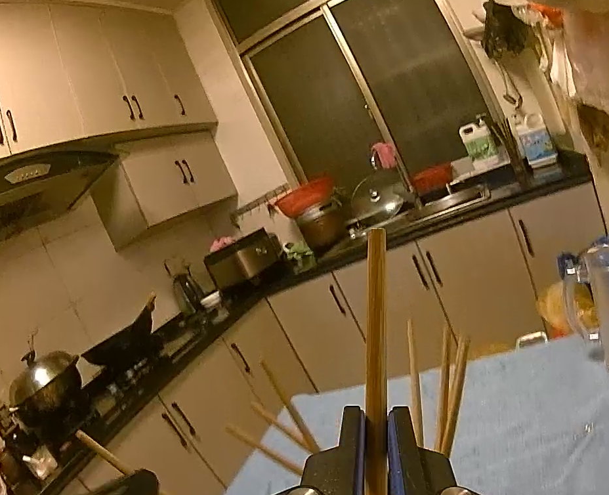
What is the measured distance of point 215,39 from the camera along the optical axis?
7.016 ft

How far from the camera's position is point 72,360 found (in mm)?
1165

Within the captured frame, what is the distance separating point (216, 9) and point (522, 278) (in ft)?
7.324

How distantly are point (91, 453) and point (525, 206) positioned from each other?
1.582 m

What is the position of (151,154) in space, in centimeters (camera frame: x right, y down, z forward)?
(-74.6, -46.6, 183.5)

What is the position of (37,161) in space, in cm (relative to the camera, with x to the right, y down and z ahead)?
(-90.1, -32.0, 111.5)

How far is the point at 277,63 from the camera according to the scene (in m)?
2.136

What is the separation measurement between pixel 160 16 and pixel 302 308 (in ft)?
6.438

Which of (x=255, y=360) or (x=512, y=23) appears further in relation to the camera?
(x=255, y=360)

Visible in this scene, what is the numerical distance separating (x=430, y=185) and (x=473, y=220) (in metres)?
0.567

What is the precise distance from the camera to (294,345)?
71.96 inches

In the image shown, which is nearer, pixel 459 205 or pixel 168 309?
pixel 459 205

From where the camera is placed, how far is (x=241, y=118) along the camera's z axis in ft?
7.253

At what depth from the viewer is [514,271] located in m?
1.341

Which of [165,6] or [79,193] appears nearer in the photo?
[79,193]

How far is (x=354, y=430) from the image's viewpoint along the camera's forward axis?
0.100m

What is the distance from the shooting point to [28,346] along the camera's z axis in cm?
128.0

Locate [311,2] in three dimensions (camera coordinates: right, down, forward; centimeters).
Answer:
(-1.9, -136.7, 195.0)

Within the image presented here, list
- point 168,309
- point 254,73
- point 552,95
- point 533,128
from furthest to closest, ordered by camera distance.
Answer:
point 254,73 → point 168,309 → point 533,128 → point 552,95

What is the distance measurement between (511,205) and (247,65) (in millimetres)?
1672

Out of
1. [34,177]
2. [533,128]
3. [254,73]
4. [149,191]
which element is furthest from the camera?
[254,73]

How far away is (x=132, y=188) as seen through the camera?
1.676 metres

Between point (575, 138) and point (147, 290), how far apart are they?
77.94 inches
